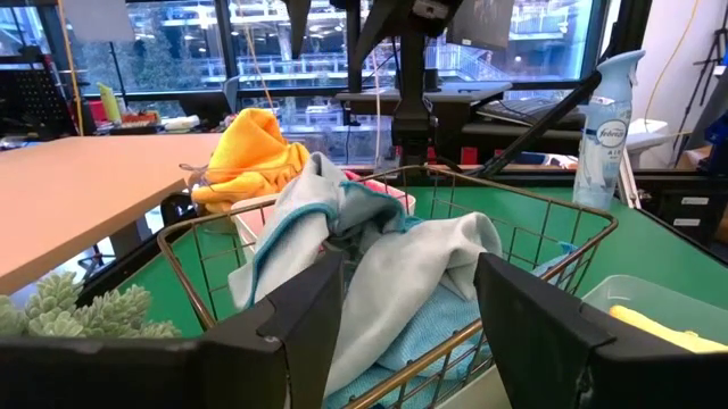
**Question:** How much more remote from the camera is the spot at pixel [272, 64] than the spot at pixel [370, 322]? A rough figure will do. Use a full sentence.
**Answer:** From the camera, the spot at pixel [272, 64] is more distant than the spot at pixel [370, 322] by 9 feet.

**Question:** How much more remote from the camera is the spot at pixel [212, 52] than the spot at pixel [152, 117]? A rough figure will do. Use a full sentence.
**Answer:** From the camera, the spot at pixel [212, 52] is more distant than the spot at pixel [152, 117] by 2 feet.

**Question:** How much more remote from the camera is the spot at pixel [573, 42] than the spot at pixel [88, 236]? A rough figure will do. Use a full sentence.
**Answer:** From the camera, the spot at pixel [573, 42] is more distant than the spot at pixel [88, 236] by 8 feet.

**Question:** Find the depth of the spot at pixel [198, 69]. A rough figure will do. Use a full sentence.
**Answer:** The z-distance from the camera to the spot at pixel [198, 69] is 10 feet.

